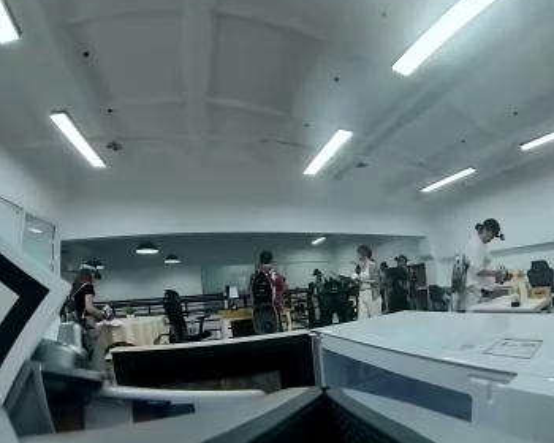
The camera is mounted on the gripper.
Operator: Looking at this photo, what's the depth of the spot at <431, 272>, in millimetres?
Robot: Depth: 5033 mm.
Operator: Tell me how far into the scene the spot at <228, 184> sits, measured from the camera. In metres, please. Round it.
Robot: Maybe 4.94 m.
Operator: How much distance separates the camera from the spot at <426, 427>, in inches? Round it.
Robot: 2 in from the camera.
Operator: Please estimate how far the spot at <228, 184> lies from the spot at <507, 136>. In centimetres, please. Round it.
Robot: They're about 547 cm apart.
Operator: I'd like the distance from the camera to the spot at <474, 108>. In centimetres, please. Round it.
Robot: The depth is 294 cm.
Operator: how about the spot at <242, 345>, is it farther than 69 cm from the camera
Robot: No.
